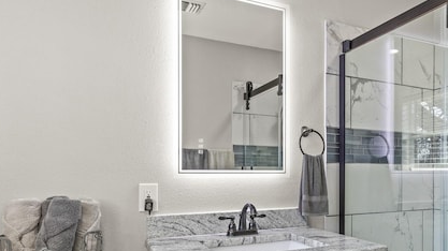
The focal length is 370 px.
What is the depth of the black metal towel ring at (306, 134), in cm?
204.1
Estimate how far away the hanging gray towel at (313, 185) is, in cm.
194.9
